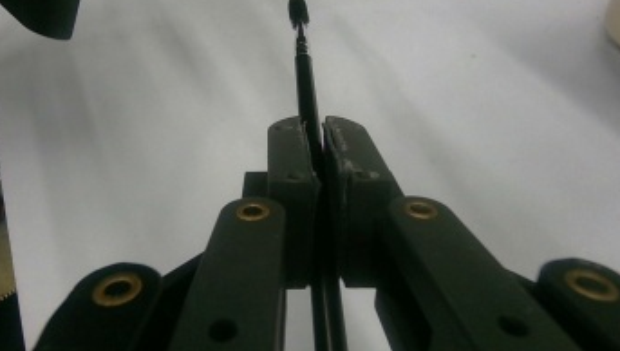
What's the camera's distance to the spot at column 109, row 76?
Approximately 25.3 cm.
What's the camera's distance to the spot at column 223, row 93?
Approximately 22.4 cm.
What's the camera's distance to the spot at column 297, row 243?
Approximately 8.1 cm.
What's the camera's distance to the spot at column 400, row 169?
Approximately 18.1 cm.
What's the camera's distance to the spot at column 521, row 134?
Approximately 17.6 cm.
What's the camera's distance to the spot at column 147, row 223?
Approximately 19.6 cm.
